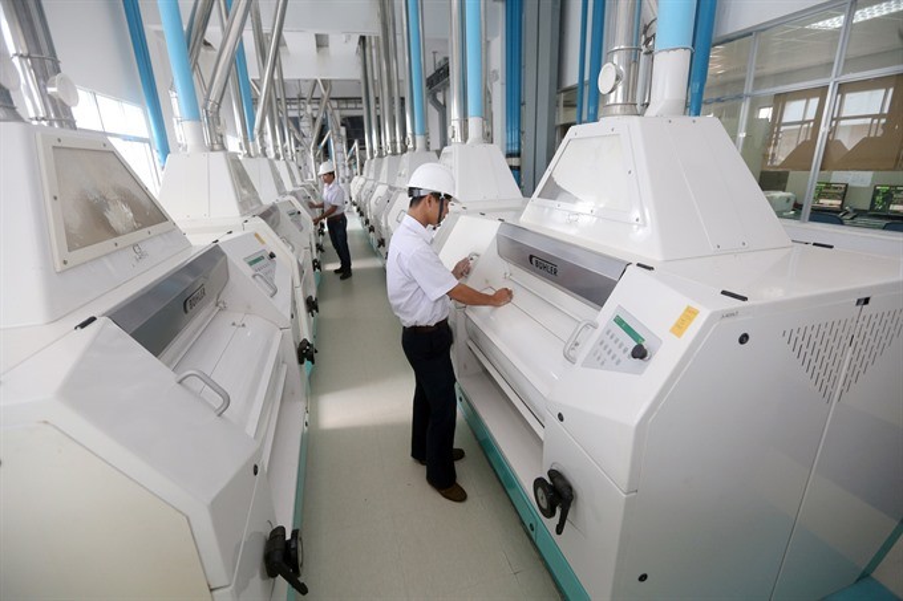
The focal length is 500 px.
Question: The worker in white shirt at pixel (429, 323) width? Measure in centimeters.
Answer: 53.1 cm

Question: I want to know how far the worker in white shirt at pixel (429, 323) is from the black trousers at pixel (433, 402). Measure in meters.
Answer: 0.418 m

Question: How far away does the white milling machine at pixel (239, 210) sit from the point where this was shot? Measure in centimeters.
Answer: 329.0 cm

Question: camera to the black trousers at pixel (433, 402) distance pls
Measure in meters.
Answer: 2.535 m

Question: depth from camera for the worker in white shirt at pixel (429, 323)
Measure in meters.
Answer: 2.440 m

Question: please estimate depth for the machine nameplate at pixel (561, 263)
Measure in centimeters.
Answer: 215.5 cm

